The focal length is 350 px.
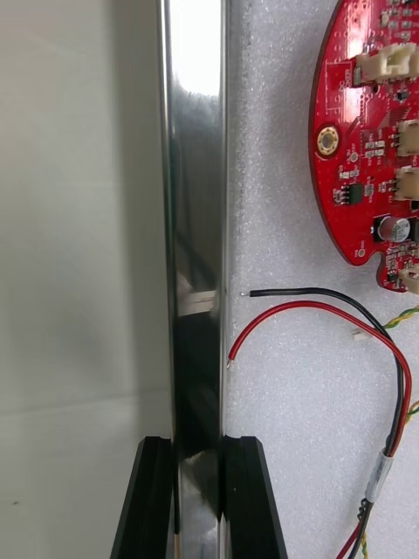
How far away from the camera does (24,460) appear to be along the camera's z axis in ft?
0.39

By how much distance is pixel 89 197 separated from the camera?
0.10 meters

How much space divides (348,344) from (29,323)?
0.12 meters

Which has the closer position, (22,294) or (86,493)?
(22,294)

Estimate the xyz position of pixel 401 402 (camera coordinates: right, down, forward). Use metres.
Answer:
(0.091, 0.056, 0.155)

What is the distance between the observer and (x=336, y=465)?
0.16 meters

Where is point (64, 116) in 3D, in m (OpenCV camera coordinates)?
(-0.037, -0.044, 0.092)

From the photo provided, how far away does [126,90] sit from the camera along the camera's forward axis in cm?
9.4

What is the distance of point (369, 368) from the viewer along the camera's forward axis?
147 mm

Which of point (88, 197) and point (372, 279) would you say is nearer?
point (88, 197)

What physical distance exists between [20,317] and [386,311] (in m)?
0.14

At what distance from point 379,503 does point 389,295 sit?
12.0 cm

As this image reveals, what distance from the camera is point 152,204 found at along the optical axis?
0.10 m

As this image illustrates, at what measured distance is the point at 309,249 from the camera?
0.413 feet

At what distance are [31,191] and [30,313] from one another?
1.44 inches

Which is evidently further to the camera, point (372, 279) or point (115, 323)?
point (372, 279)

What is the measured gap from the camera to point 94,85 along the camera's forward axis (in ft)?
0.30
